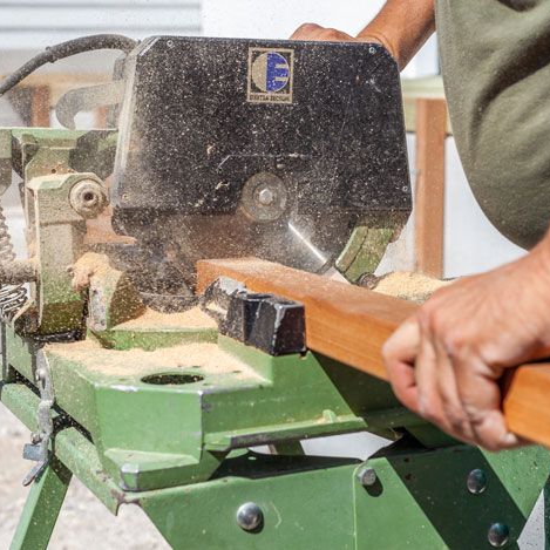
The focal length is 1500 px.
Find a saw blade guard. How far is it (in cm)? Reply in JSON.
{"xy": [256, 156], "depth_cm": 170.1}
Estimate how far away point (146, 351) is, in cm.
164.7
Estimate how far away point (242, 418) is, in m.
1.50
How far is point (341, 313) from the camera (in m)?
1.45
